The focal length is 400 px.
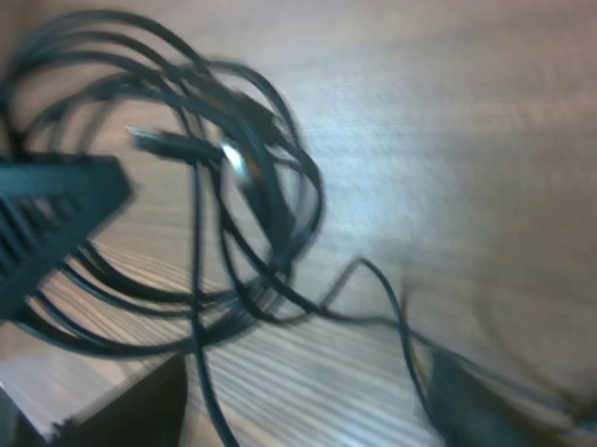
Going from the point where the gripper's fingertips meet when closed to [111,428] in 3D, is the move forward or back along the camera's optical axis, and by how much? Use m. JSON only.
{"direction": "back", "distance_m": 0.035}

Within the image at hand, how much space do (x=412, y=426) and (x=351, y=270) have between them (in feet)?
0.317

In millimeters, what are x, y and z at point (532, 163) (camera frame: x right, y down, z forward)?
(116, -30, 193)

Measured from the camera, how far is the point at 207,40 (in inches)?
14.87

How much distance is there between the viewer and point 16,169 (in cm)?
12.3

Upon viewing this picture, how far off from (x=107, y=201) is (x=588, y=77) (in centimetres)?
21.2

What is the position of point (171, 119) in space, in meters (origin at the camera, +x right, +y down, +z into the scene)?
(-0.127, -0.104, 0.409)

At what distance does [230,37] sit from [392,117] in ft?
0.617

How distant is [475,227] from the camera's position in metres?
0.209

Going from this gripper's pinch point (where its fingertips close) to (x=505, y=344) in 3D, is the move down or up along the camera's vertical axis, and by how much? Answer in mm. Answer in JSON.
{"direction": "down", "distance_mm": 26}

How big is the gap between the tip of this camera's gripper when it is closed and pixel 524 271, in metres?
0.146

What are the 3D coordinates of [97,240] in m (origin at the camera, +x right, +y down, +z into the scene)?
(-0.245, 0.021, 0.501)

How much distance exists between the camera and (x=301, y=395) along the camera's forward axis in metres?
0.278

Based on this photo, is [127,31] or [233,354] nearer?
[233,354]

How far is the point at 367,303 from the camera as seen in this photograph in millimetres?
249

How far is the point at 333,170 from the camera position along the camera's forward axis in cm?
27.2

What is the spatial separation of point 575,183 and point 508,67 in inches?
2.72

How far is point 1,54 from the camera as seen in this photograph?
2.447ft

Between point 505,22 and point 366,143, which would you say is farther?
point 366,143

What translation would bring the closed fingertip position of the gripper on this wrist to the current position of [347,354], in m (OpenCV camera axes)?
(0.028, 0.049, 0.161)

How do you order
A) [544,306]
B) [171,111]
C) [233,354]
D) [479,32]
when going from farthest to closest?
[171,111], [233,354], [479,32], [544,306]

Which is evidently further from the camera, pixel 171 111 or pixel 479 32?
pixel 171 111

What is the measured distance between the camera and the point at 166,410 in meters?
0.079

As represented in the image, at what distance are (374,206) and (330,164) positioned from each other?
4.7 centimetres

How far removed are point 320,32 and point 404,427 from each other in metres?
0.265

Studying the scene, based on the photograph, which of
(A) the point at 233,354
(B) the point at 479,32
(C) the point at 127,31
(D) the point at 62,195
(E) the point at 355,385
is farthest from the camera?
(C) the point at 127,31

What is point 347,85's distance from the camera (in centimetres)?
26.9
